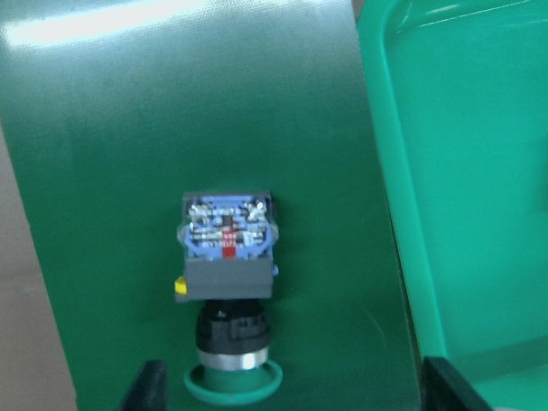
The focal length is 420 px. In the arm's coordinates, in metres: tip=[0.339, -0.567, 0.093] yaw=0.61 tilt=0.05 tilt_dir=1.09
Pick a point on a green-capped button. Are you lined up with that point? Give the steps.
Green-capped button: at (227, 261)
Going straight down, the gripper lands at: (287, 348)
Error right in the image: about -0.024 m
Error up in the image: about 0.042 m
Image right, in the arm's axes = (cos(yaw), sin(yaw)) = (cos(0.61), sin(0.61)) = (0.820, 0.573)
Image up, in the arm's axes = (-sin(yaw), cos(yaw)) = (-0.573, 0.820)
Move = error right * image right + error up * image up = -0.024 * (0.820, 0.573) + 0.042 * (-0.573, 0.820) = (-0.044, 0.021) m
Target = tip + move = (0.339, -0.567) + (-0.044, 0.021) = (0.295, -0.546) m
Length of the move = sqrt((-0.044)^2 + 0.021^2) = 0.049 m
Lined up (within 0.02 m)? 0.049 >= 0.02, so no
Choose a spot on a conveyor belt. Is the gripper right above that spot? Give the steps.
Conveyor belt: at (106, 182)
Going straight down, the gripper lands at: (287, 348)
Error right in the image: about -0.073 m
Error up in the image: about 0.073 m
Image right, in the arm's axes = (cos(yaw), sin(yaw)) = (cos(0.61), sin(0.61)) = (0.820, 0.573)
Image up, in the arm's axes = (-sin(yaw), cos(yaw)) = (-0.573, 0.820)
Move = error right * image right + error up * image up = -0.073 * (0.820, 0.573) + 0.073 * (-0.573, 0.820) = (-0.102, 0.018) m
Target = tip + move = (0.339, -0.567) + (-0.102, 0.018) = (0.237, -0.549) m
Length of the move = sqrt((-0.102)^2 + 0.018^2) = 0.104 m
Lined up (within 0.02 m)? 0.104 >= 0.02, so no
